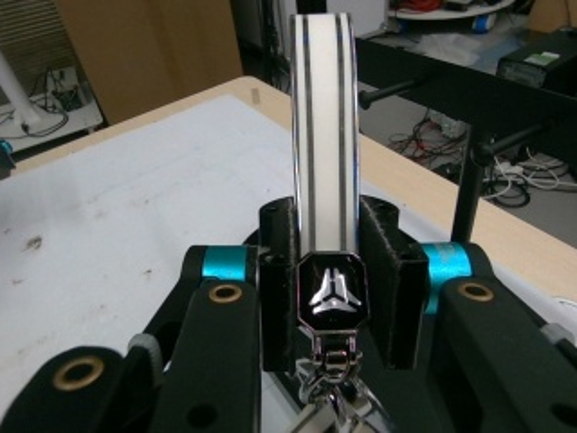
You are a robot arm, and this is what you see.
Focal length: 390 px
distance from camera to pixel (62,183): 50.8cm
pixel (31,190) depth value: 50.2cm
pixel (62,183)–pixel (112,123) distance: 156.9cm
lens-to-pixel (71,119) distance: 200.1cm
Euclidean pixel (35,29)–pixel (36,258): 307.5cm
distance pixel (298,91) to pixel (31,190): 52.8cm
